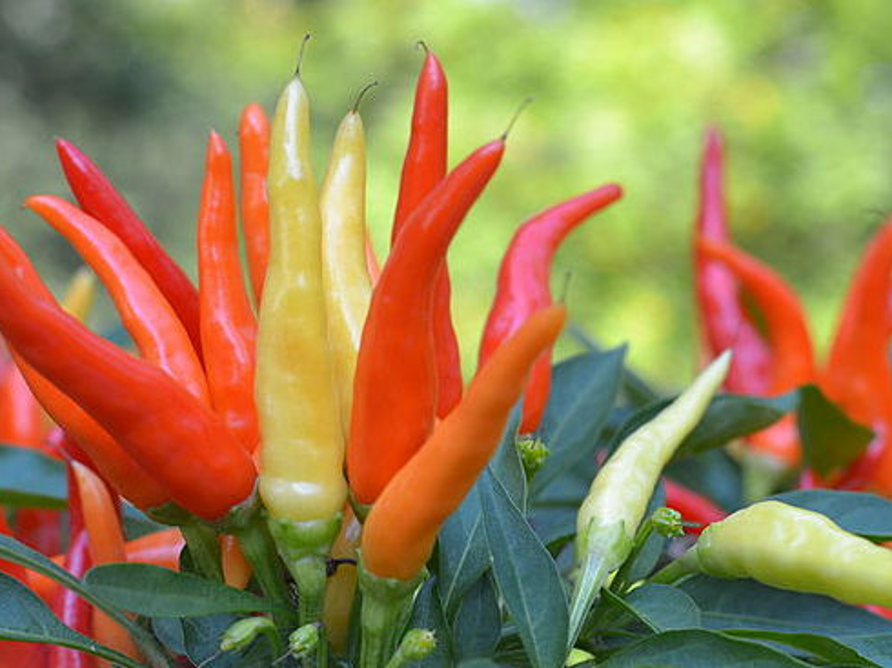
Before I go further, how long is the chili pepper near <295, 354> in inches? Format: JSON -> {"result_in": 2.7}
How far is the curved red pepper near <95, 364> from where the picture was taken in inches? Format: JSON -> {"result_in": 10.1}
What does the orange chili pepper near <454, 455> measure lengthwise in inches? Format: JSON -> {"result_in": 1.6}
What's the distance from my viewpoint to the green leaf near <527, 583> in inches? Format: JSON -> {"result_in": 10.4}
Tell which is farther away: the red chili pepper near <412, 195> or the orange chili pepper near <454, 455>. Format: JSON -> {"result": "red chili pepper"}
